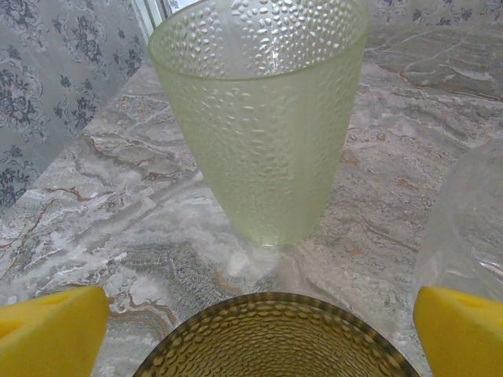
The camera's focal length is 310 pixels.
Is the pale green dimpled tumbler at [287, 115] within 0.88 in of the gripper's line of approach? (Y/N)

N

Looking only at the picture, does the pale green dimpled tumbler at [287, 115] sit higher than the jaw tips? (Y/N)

Y.

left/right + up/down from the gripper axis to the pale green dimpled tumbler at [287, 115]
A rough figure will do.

The gripper should go 1 cm right and 5 cm up.

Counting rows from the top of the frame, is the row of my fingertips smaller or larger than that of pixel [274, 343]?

The row number is smaller for the fingertips.

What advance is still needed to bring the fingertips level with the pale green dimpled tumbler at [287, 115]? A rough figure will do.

Close to 3 cm.

